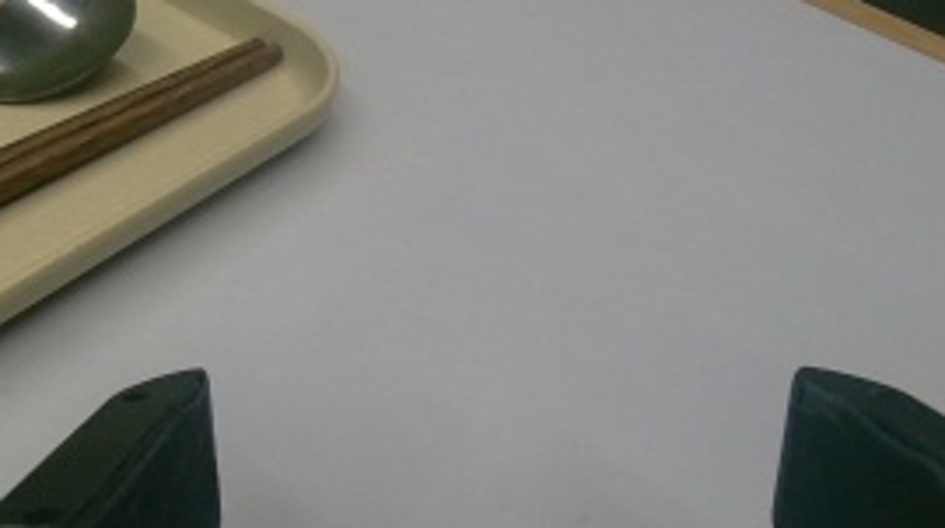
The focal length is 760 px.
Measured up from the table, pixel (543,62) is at 0.0 centimeters.
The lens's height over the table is 13.0 centimeters.
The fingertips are 4.1 centimeters off the table.
